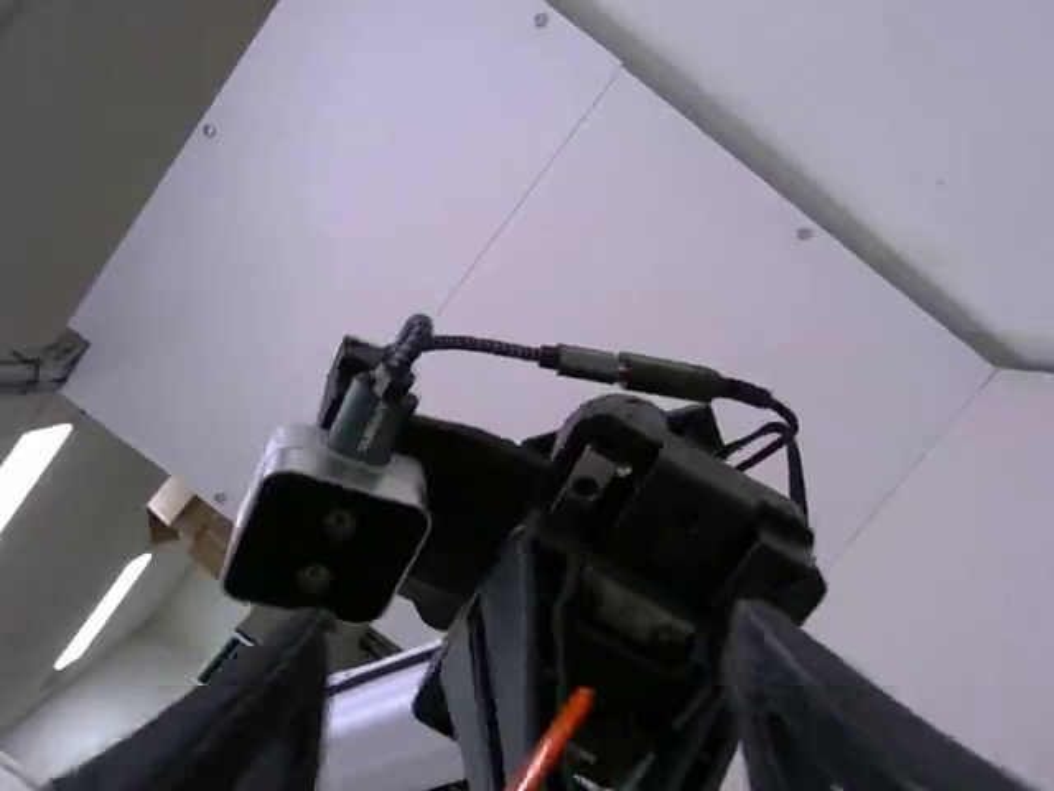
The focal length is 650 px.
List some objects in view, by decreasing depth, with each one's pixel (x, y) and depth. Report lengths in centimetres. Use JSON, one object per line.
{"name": "fluorescent ceiling light", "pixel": [134, 569], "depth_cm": 423.8}
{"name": "cardboard box", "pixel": [175, 513], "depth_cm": 271.5}
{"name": "fluorescent ceiling light", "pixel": [33, 452], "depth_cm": 262.1}
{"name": "orange stick", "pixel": [547, 753], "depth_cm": 11.1}

